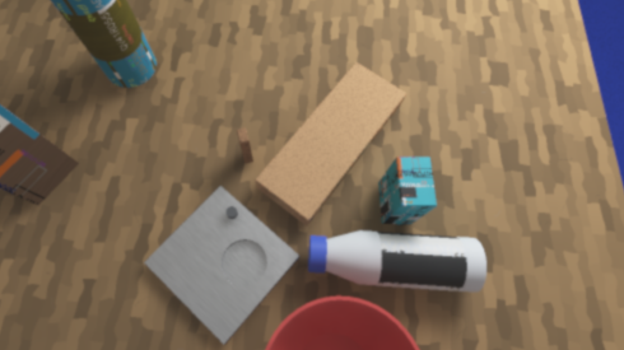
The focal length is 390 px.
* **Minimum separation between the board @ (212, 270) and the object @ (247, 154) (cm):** 3 cm
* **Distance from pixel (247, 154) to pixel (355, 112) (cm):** 11 cm
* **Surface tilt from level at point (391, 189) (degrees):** 90 degrees
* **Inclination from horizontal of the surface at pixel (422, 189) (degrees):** 0 degrees
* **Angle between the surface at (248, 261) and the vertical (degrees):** 90 degrees
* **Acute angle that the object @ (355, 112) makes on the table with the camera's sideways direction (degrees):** 53 degrees
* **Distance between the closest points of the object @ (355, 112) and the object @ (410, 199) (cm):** 3 cm
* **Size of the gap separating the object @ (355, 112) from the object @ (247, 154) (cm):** 2 cm
